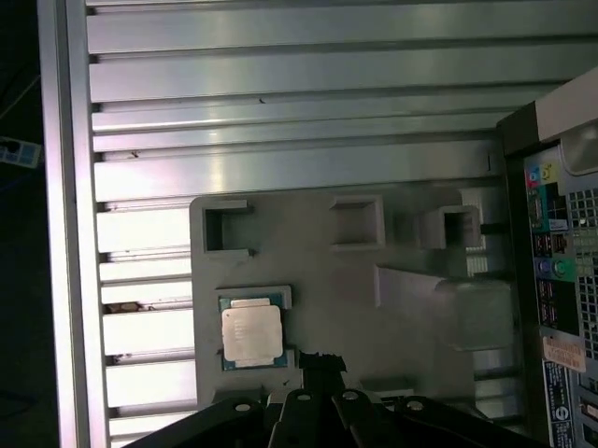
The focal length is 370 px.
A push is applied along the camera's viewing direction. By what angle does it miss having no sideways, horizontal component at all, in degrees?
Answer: 6°
